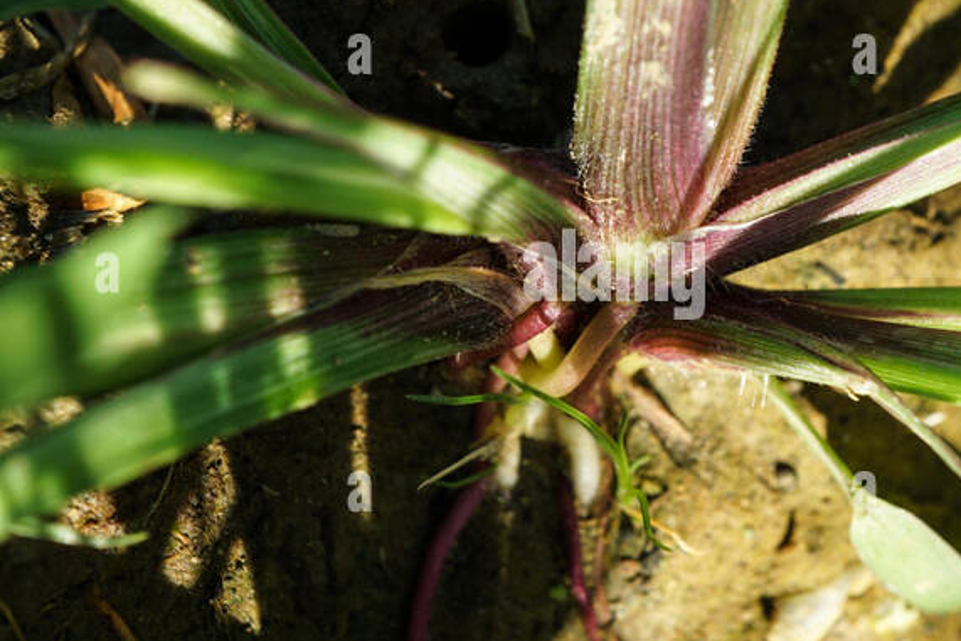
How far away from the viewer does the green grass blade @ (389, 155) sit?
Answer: 5.6 in
